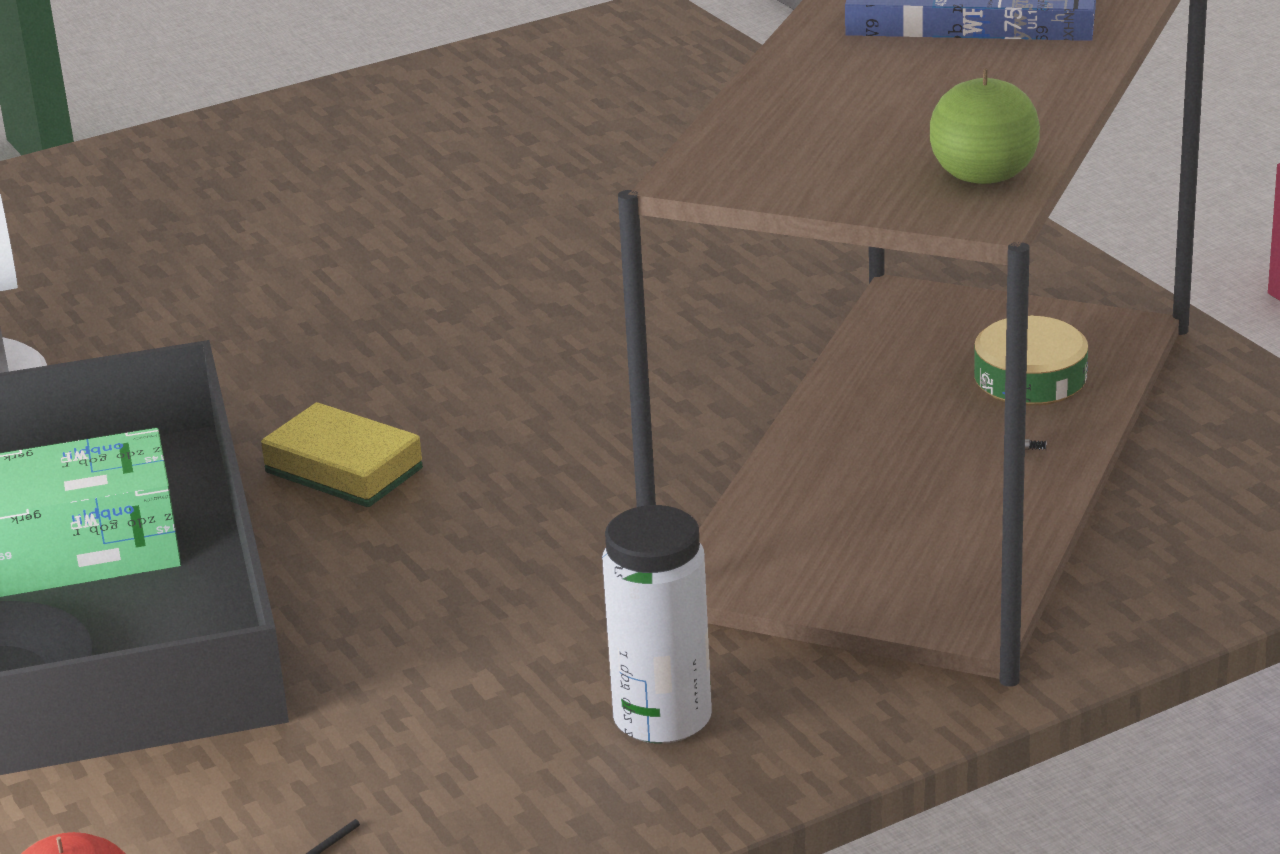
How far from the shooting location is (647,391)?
181.3 cm

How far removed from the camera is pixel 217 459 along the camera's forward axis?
2.106 m

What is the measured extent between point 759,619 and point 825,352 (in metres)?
0.364

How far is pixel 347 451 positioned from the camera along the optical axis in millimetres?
2055

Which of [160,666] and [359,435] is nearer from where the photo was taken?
[160,666]

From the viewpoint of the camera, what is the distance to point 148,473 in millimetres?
1952

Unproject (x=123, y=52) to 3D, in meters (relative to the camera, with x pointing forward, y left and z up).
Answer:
(4.994, 0.925, 0.671)

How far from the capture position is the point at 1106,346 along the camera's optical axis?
7.101 ft

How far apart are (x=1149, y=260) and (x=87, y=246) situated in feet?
6.847

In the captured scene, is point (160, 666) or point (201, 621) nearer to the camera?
point (160, 666)

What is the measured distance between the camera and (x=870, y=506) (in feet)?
6.509

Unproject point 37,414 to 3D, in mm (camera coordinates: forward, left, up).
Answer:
(2108, 456, 9)

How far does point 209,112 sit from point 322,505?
0.738 metres

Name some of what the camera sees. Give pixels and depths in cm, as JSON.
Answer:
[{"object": "can", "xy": [1046, 360], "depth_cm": 208.0}, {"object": "jar", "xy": [657, 624], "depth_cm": 172.6}]

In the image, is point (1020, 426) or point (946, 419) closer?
point (1020, 426)

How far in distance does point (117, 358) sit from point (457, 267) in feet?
1.197

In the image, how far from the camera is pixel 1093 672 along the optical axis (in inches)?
71.74

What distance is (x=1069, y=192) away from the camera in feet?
14.175
